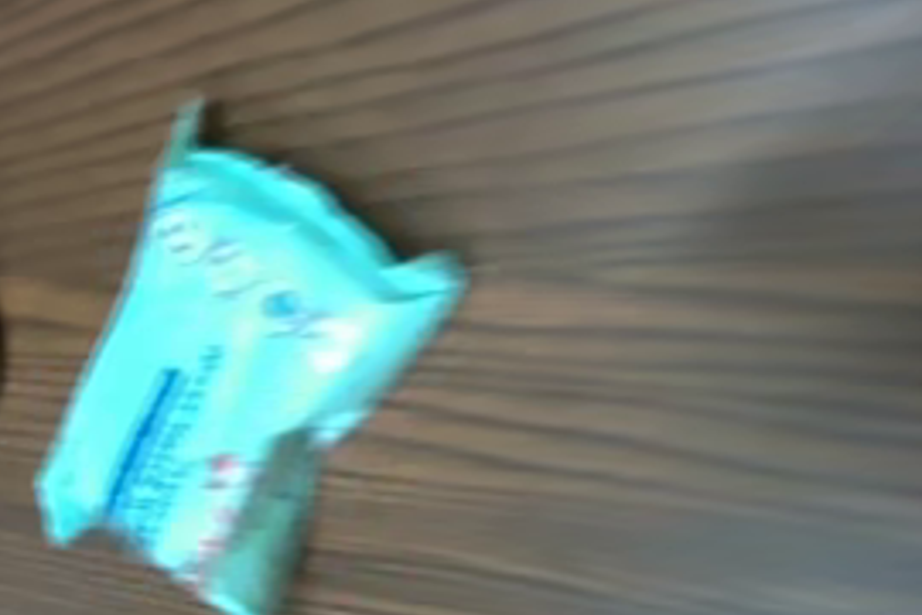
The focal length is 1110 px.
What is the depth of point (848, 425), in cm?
21.7
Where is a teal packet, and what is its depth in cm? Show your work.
Position in the image: (274, 316)
Edges: (130, 547), (326, 191)
Size in pixels = √((326 − 130)² + (547 − 191)²) = 406 px
Physical size ≈ 9.9 cm
Distance = focal length × physical size / size in pixels = 1110 × 9.9 / 406 = 27.1 cm
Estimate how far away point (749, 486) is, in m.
0.23
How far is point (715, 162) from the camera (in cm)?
21.7
